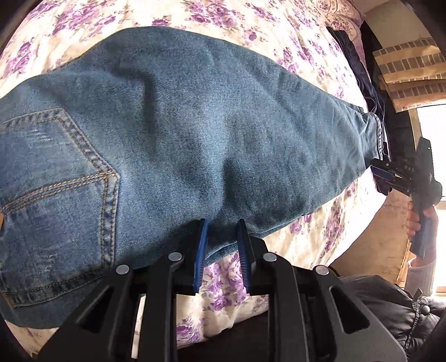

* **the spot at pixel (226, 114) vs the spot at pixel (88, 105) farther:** the spot at pixel (226, 114)
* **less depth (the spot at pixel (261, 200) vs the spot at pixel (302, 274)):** the spot at pixel (302, 274)
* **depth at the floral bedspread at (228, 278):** 13.0 centimeters
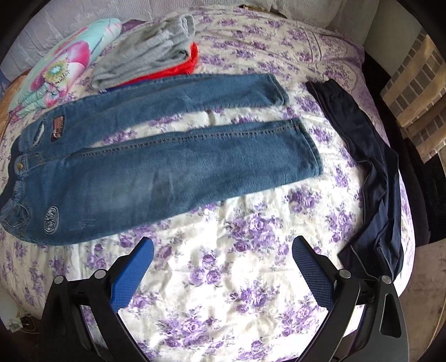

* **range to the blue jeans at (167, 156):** 23.3 centimeters
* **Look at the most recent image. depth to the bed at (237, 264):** 20.6 centimeters
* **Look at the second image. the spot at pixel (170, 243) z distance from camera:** 20.4 centimeters
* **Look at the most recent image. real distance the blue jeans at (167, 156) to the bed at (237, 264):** 17.6 centimeters
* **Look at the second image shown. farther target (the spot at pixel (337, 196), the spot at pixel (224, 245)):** the spot at pixel (337, 196)
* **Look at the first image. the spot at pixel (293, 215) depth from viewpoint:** 14.6 centimeters
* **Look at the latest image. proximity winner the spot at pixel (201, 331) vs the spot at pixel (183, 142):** the spot at pixel (201, 331)
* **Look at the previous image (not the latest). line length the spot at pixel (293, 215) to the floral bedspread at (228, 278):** 8.0 centimeters
